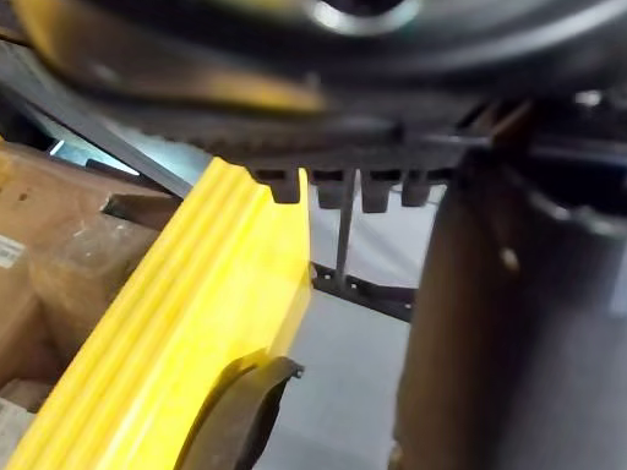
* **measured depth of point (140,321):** 9.1 in
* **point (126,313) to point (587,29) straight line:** 9.9 in
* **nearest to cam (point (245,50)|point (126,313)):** Point (245,50)
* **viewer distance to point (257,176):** 3.8 in
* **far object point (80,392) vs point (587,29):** Point (80,392)
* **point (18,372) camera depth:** 17.2 in
